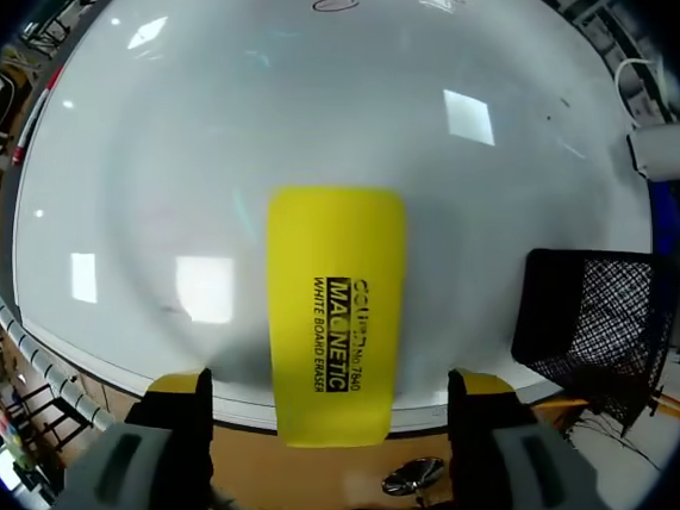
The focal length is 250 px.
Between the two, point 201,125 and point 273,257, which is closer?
point 273,257

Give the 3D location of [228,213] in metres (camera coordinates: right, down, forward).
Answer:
(-0.052, -0.020, 0.108)

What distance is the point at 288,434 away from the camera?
0.09 meters

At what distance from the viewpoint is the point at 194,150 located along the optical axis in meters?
0.11

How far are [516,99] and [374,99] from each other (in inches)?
4.44

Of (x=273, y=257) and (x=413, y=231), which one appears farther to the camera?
(x=413, y=231)

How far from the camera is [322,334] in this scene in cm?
8.6

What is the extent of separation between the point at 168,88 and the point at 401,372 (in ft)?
0.70

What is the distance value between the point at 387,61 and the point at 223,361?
18.9 centimetres

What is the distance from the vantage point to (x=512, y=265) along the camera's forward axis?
120mm

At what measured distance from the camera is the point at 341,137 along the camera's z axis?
11.1 centimetres

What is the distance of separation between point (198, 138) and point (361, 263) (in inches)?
4.13

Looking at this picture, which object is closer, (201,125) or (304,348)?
(304,348)

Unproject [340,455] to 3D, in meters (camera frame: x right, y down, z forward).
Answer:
(0.001, 0.125, 0.120)

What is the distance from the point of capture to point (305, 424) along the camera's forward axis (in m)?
0.09

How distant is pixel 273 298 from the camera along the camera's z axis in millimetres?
85

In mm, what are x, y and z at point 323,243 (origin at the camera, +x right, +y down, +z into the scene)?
(-6, -4, 85)

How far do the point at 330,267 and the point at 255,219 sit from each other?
4.7 centimetres

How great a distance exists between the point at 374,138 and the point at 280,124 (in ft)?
0.15

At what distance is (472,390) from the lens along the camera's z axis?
7.3cm

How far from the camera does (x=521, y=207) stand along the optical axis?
120 mm
